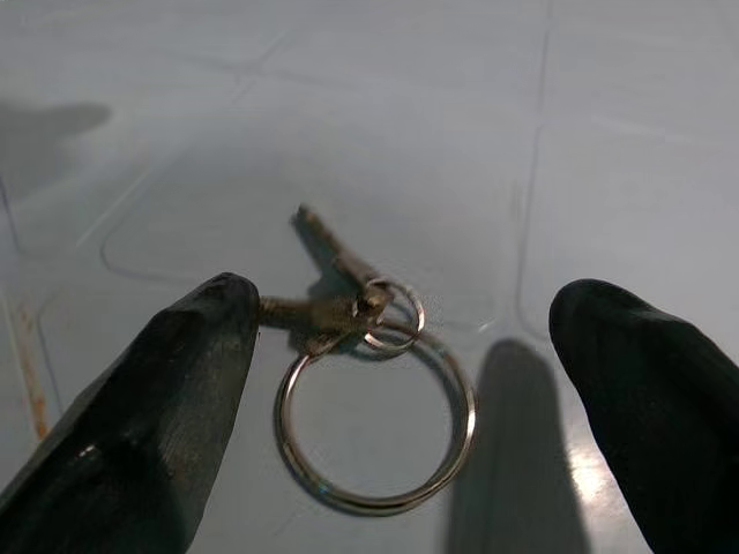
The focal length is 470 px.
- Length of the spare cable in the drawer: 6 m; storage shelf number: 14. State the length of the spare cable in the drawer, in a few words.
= 6 m
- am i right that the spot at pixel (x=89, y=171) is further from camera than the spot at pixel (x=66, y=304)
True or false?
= True
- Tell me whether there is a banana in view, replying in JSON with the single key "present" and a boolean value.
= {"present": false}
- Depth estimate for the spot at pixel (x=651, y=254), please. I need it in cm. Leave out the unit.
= 14.3
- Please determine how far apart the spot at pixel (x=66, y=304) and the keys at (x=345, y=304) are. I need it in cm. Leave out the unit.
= 6.8
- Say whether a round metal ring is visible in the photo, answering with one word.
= Yes
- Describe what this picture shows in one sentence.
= Two dark gripper fingers are positioned on either side of a metal ring with small keys attached, lying on a pale grey surface.
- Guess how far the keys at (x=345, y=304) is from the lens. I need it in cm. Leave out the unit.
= 11.6
